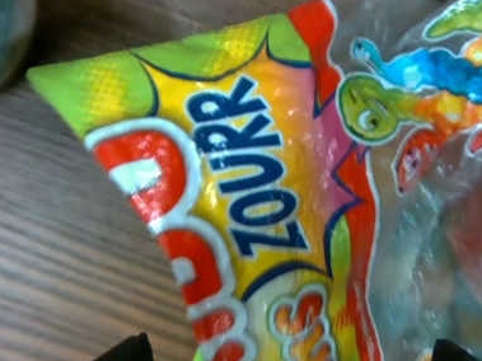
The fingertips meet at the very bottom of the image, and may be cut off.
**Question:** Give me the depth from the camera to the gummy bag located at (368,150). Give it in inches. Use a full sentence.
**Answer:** From the viewpoint of this photo, the gummy bag located at (368,150) is 3.9 inches away.

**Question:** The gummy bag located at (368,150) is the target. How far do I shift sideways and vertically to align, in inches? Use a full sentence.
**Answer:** The lateral and vertical move bringing the gripper in line with the gummy bag located at (368,150) is 0.7 inches right and 1.7 inches up.

